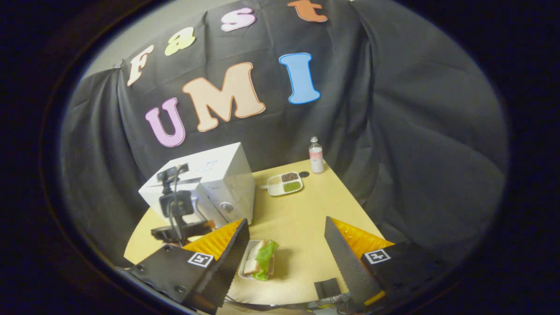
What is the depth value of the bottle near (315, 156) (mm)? Roughly 660 mm from the viewpoint.
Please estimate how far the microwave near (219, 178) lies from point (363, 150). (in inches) It comes to 33.5 in.
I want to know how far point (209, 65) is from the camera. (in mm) Point (209, 65) sits about 536 mm away.
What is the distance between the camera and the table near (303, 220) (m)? Maybe 0.469 m.
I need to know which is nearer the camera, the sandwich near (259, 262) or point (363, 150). The sandwich near (259, 262).
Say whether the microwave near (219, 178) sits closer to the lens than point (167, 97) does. yes
